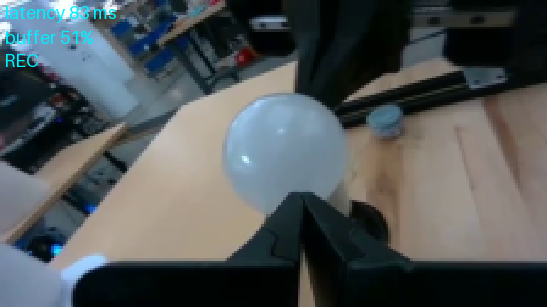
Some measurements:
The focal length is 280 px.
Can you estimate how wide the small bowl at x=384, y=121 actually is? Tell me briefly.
Roughly 6.0 cm.
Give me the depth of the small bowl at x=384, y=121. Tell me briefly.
It's roughly 48.3 cm from the lens.
